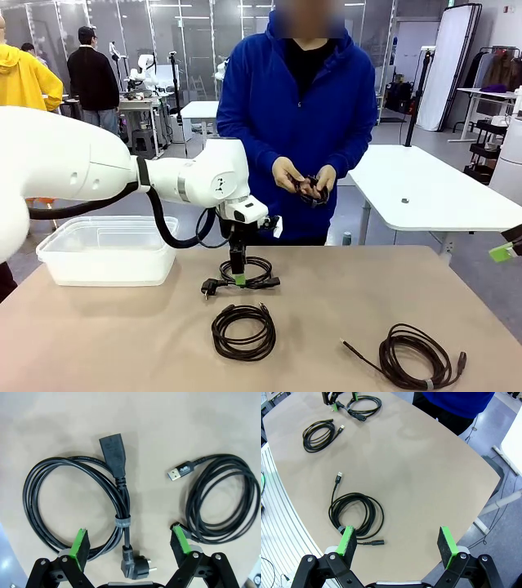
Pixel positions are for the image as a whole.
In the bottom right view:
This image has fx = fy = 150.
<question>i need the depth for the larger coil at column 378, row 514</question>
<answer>Close to 402 millimeters.</answer>
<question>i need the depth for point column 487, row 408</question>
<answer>Close to 1798 millimeters.</answer>
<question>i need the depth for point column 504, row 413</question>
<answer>Close to 1782 millimeters.</answer>
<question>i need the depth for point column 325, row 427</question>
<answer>Close to 511 millimeters.</answer>
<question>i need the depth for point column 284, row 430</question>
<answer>Close to 530 millimeters.</answer>
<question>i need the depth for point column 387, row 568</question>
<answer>Close to 353 millimeters.</answer>
